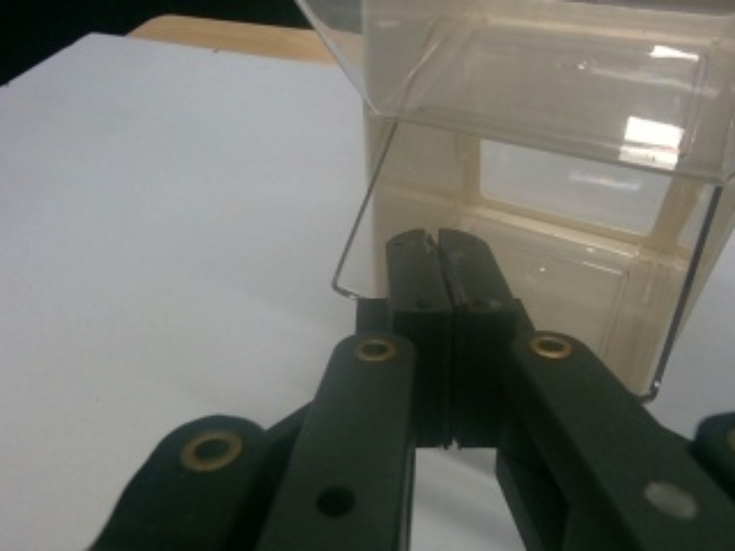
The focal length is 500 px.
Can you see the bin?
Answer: Yep
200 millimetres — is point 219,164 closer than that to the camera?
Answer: Nope
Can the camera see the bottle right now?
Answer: Nope
